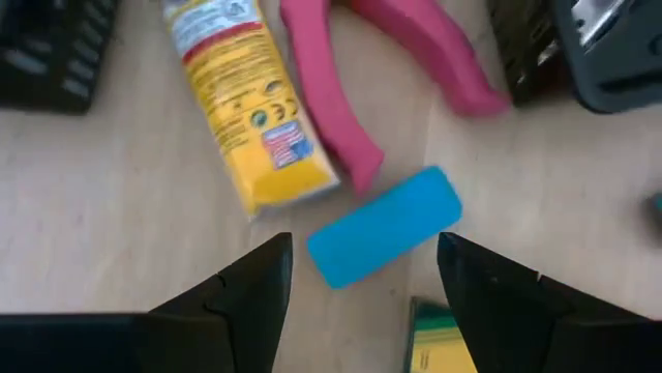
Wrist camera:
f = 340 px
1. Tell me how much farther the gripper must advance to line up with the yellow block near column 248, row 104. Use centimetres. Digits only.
2.1
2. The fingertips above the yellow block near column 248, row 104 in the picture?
no
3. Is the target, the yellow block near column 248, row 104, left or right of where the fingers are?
left
